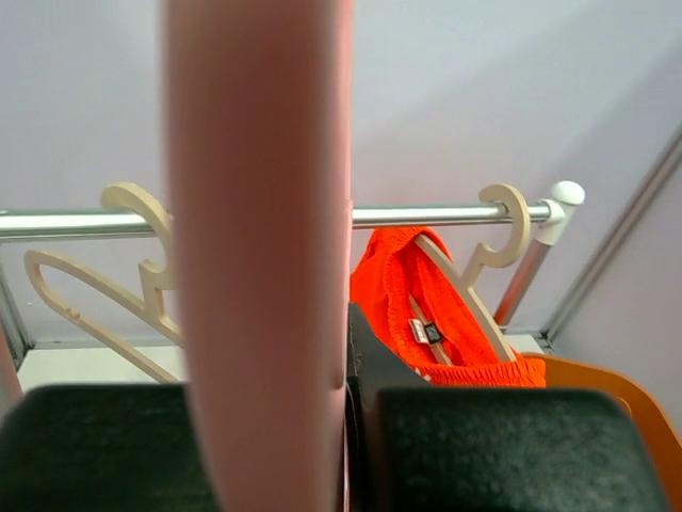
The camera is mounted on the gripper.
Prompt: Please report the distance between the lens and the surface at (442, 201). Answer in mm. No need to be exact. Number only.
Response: 773

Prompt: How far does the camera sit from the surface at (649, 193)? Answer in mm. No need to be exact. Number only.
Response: 853

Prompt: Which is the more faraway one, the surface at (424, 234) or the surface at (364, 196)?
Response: surface at (364, 196)

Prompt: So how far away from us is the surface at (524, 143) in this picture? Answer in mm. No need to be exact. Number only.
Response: 735

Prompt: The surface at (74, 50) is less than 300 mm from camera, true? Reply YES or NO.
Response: NO

